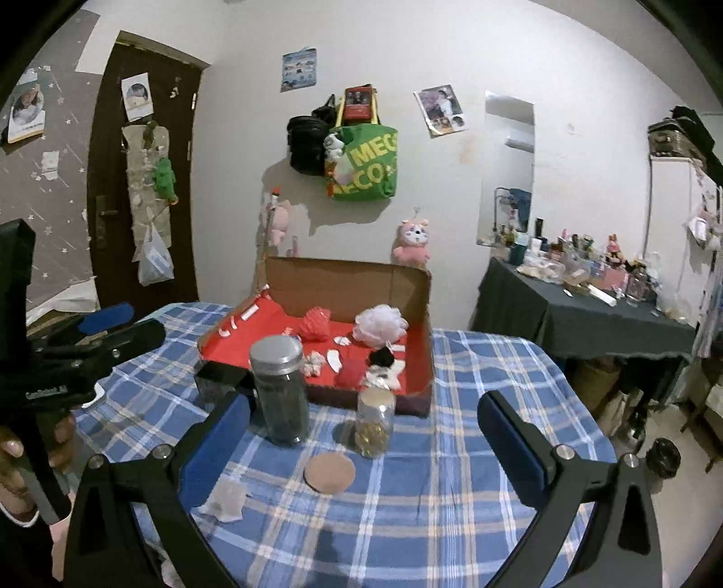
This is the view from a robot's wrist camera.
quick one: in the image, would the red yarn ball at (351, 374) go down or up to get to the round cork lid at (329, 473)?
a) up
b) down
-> b
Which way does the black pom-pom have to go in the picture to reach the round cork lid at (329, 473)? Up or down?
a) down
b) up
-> a
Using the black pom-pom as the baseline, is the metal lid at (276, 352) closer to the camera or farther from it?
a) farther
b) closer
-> b
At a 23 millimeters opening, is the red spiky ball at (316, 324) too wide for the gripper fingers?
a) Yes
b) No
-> a
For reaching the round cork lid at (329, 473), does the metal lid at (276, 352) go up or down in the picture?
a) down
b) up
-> a
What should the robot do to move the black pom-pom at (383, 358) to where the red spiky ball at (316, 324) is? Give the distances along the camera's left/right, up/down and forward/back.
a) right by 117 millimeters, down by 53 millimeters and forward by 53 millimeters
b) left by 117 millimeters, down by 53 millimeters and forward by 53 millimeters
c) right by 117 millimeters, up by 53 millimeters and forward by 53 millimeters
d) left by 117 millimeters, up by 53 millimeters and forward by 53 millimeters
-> d
